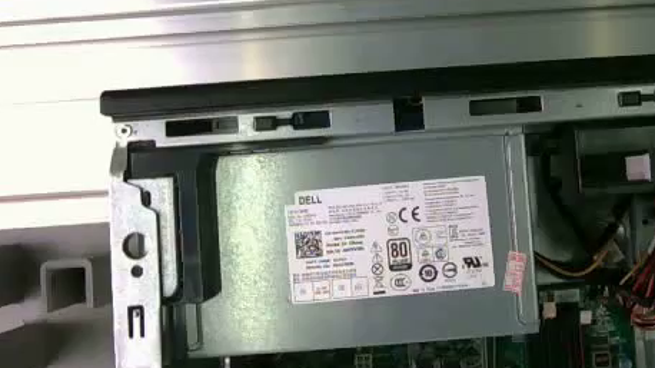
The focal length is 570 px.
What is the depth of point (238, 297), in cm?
21.4
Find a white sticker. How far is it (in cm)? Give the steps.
Position in the image: (391, 238)
Edge pixels: (288, 248), (489, 231)
Size in pixels = sqrt((489 - 288)^2 + (248 - 231)^2) = 202 px
True size ≈ 7.7 cm
Depth = focal length * true size / size in pixels = 570 * 7.7 / 202 = 21.7 cm
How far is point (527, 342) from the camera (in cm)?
35.3
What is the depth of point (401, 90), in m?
0.207
